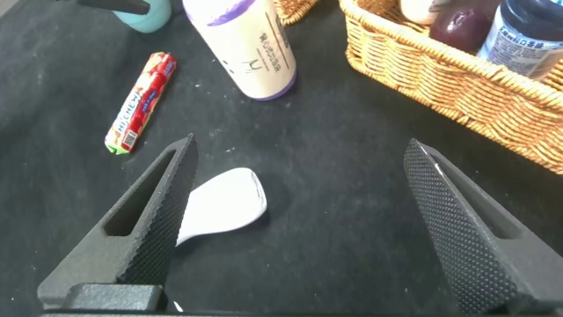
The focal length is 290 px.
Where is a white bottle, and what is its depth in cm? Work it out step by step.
Position in the image: (223, 207)
Endpoints: (207, 180), (224, 231)
Size in pixels = sqrt((224 - 207)^2 + (231 - 180)^2) = 54 px
Real size ≈ 4.7 cm
Depth = focal length * real size / size in pixels = 290 * 4.7 / 54 = 25.2 cm
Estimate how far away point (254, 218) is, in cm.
23.7
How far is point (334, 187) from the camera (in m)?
0.240
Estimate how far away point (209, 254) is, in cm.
25.1
